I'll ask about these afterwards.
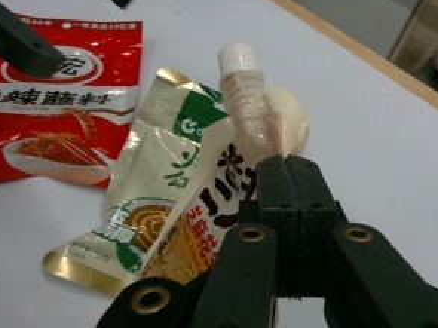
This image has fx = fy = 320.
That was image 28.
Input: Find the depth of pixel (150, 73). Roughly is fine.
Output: 352 mm.
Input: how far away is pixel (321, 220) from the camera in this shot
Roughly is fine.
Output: 76 mm.
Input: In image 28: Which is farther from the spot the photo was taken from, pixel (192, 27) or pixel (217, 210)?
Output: Pixel (192, 27).
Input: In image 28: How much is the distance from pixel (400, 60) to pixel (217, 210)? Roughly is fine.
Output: 1610 mm.
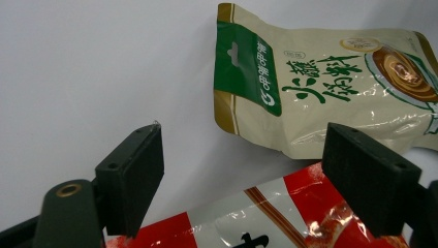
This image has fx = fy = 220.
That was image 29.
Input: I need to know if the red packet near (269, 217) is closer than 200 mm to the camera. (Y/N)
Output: Y.
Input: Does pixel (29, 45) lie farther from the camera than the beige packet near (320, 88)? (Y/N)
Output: Y.
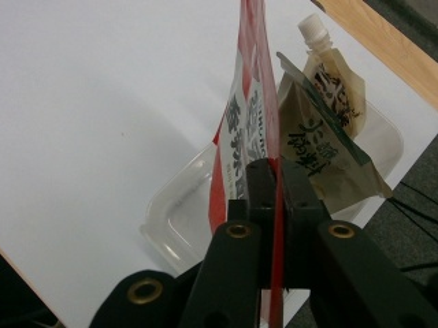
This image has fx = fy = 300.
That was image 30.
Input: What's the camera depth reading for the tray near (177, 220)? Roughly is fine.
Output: 332 mm.
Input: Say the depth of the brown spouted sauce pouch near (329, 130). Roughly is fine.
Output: 237 mm.
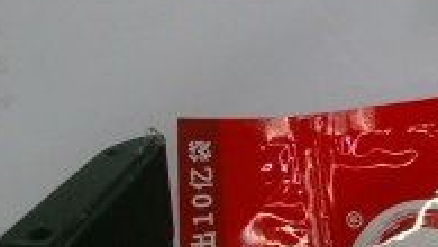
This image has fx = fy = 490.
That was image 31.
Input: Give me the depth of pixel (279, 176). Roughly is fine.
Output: 160 mm.
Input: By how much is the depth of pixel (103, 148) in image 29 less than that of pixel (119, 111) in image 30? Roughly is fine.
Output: 210 mm.
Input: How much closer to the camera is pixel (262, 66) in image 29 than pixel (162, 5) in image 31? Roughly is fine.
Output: 76 mm.
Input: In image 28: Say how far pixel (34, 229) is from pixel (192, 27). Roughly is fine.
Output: 319 mm.
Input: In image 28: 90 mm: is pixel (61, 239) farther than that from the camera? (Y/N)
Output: Y.
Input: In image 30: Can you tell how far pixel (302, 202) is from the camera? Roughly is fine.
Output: 80 mm.
